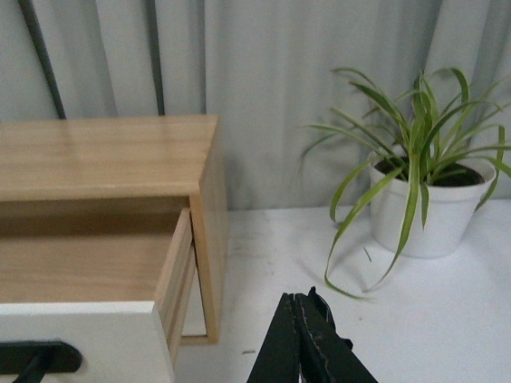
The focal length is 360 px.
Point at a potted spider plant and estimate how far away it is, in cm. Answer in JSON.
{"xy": [441, 192], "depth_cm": 49.3}
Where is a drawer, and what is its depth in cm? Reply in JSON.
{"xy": [99, 282], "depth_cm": 34.1}
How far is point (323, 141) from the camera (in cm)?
64.5
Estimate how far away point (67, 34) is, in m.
0.528
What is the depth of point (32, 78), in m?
0.562
